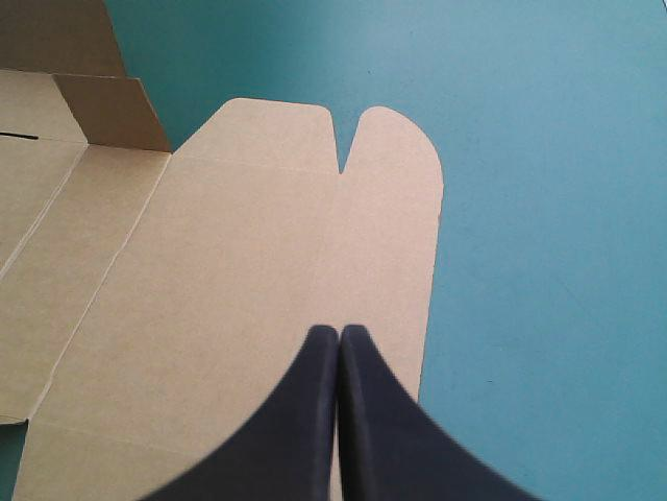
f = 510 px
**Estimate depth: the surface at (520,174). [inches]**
Depth: 19.5 inches.

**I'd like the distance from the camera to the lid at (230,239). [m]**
0.475 meters or so.

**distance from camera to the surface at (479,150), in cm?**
The camera is 51.7 centimeters from the surface at (479,150).

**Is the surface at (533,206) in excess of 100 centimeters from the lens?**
No.

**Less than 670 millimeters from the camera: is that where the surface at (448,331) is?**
Yes.

